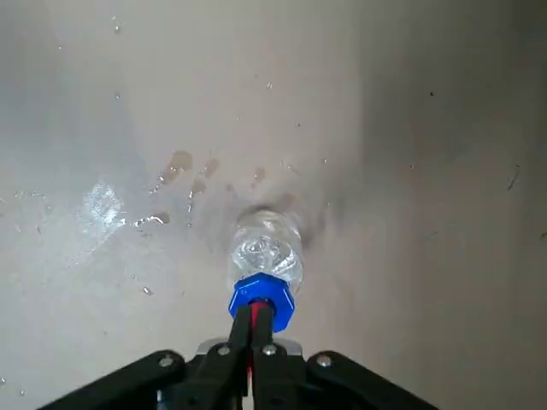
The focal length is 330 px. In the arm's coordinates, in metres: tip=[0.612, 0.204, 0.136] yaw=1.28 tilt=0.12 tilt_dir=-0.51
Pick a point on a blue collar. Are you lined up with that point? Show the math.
Blue collar: pixel (261, 295)
Going straight down, the gripper lands at: (259, 299)
Error right in the picture ~ 0.001 m
Error up in the picture ~ 0.003 m
Picture right, in the arm's axes = (cos(yaw), sin(yaw)) = (cos(1.28), sin(1.28)) = (0.287, 0.958)
Picture up, in the arm's axes = (-sin(yaw), cos(yaw)) = (-0.958, 0.287)
Move = error right * picture right + error up * picture up = 0.001 * (0.287, 0.958) + 0.003 * (-0.958, 0.287) = (-0.003, 0.002) m
Goal = tip + move = (0.612, 0.204) + (-0.003, 0.002) = (0.609, 0.206) m
Distance to move = sqrt((-0.003)**2 + 0.002**2) = 0.004 m
Lined up (within 0.02 m)? 0.004 < 0.02, so yes
